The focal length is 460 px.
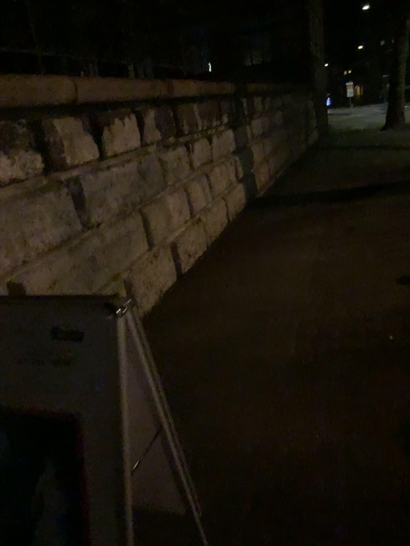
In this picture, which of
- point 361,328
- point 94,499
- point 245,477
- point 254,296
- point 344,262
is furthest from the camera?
point 344,262

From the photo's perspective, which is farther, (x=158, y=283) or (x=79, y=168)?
(x=158, y=283)

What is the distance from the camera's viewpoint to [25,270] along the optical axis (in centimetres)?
261

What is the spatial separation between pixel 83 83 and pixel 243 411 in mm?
2403

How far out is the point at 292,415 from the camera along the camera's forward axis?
2377 mm

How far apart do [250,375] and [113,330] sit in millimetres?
1922

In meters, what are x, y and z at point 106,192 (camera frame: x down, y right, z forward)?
(-0.59, -0.76, 3.56)

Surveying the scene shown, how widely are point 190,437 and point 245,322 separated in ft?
4.55

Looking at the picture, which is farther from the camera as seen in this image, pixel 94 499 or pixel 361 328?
pixel 361 328

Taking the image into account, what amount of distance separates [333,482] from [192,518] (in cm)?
67

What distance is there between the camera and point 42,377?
106 cm

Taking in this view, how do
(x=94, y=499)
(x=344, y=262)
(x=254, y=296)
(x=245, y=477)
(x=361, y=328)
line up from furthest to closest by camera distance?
(x=344, y=262) > (x=254, y=296) > (x=361, y=328) > (x=245, y=477) > (x=94, y=499)

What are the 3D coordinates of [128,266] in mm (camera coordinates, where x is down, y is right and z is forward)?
(-3, -618, 3715)

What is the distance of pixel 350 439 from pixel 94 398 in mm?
1568

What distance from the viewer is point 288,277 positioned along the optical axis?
14.3 feet

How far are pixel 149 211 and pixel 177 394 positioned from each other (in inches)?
79.7

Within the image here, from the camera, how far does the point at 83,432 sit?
3.40ft

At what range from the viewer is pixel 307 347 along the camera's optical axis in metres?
3.05

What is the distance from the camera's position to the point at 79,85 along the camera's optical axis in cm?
309

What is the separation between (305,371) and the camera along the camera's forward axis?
109 inches

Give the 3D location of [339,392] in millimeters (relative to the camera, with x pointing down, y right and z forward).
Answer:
(695, 749, 2525)

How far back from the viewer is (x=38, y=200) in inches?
110
